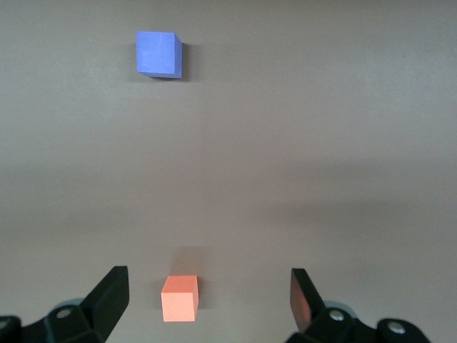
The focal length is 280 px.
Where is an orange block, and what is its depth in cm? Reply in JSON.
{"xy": [179, 298], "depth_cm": 51.8}
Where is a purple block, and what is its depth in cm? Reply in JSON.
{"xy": [158, 55], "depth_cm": 42.1}
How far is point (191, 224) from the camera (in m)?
0.544
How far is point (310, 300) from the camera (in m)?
0.115
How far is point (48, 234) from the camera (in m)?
0.550
